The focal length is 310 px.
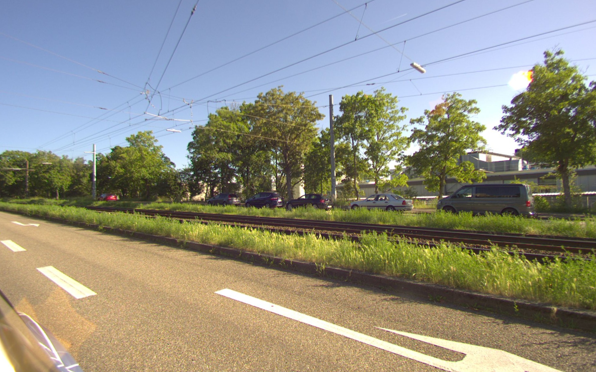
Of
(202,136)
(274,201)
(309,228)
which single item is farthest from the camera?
(202,136)

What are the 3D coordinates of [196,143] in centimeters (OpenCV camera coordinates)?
(-1281, -527, 3908)

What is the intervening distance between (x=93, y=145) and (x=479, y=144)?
214ft

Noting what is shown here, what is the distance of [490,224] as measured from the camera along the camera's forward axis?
10938mm

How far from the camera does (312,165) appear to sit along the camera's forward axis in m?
36.8

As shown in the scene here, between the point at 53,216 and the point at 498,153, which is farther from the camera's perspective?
the point at 498,153

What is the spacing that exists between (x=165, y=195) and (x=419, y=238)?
56824 mm

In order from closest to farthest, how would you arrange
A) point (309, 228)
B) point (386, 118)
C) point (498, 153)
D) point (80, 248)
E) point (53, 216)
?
point (80, 248) → point (309, 228) → point (53, 216) → point (386, 118) → point (498, 153)

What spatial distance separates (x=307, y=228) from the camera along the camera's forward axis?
12.6 m

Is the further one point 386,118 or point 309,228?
point 386,118

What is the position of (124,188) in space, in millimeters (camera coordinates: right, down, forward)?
(-36524, 516, 64893)

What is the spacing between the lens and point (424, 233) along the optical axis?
11056 mm

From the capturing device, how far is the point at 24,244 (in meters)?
9.32

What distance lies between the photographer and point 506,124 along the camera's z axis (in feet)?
73.8

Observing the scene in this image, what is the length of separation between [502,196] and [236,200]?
79.1ft

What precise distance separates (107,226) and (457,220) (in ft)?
44.1

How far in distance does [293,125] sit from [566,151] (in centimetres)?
2422

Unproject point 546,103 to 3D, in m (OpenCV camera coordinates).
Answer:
(15.52, -5.00, 19.60)

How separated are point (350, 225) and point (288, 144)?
75.9ft

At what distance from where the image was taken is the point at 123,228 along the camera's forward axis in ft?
37.2

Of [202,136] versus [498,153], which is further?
[498,153]

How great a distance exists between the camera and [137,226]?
10.7 meters

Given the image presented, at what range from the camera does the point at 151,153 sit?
194 feet
